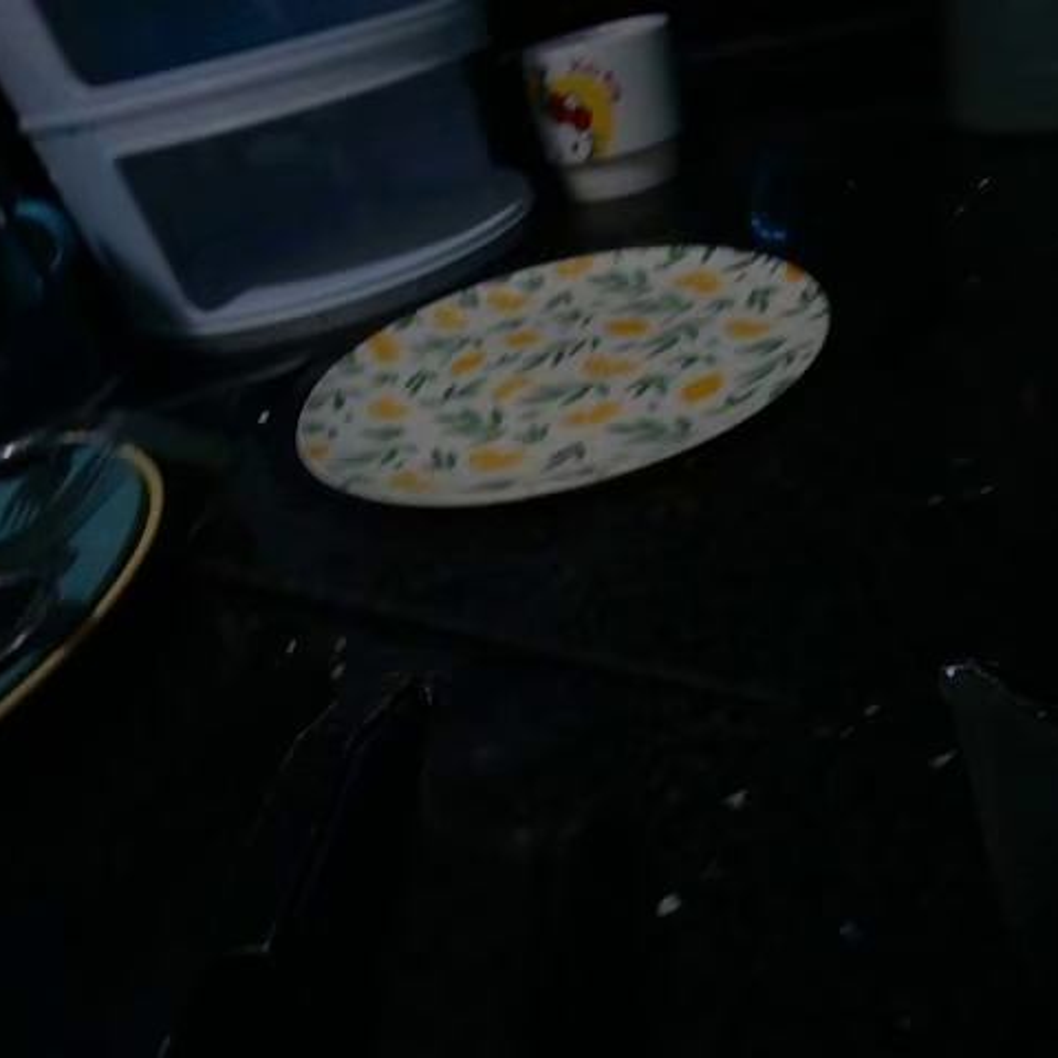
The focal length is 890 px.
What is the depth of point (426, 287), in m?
0.452
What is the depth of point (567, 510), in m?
0.263
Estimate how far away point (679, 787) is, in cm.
17.2
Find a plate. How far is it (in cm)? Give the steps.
Location: (556, 375)
Edge pixels: (301, 453), (825, 296)
Apparent size = √((825 − 301)² + (453 − 296)²) = 547 px
True size ≈ 19.8 cm
Distance from the camera = focal length × true size ÷ apparent size = 890 × 19.8 ÷ 547 = 32.2 cm
